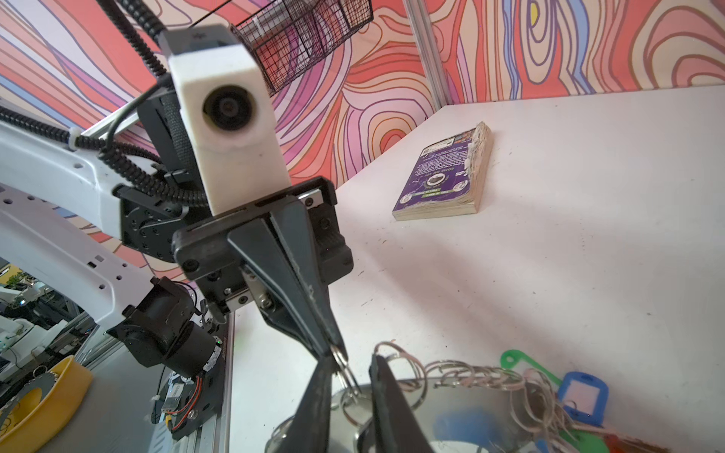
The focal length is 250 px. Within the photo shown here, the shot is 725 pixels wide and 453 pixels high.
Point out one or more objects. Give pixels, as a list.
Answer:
- small split ring (344, 368)

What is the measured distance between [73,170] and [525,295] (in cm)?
41.7

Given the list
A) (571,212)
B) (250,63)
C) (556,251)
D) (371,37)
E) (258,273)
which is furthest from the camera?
(371,37)

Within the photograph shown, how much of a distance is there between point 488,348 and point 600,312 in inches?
3.51

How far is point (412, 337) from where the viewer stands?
0.885 ft

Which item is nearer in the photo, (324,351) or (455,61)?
(324,351)

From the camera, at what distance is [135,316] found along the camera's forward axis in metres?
0.319

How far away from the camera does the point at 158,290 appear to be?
0.355 metres

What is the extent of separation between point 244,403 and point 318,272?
0.978ft

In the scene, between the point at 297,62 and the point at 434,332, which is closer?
the point at 434,332

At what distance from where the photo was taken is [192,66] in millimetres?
95

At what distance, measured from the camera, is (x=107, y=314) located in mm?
306

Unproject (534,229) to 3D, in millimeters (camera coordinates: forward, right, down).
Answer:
(290, 213, 4)

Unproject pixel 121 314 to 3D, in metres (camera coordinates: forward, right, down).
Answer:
(0.310, -0.276, 0.102)

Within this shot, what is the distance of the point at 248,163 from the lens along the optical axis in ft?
0.458

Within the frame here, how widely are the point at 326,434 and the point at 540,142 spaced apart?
1.576 feet

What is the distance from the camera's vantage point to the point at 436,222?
38.2 cm

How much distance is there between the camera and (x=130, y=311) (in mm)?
317
